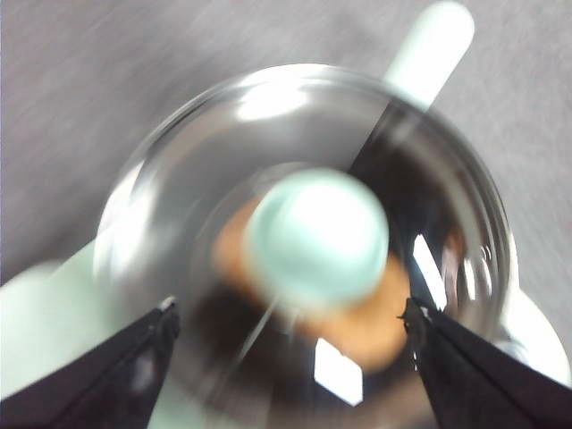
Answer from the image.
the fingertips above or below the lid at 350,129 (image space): Below.
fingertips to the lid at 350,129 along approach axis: 9.4 cm.
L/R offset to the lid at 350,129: Right 2.7 cm.
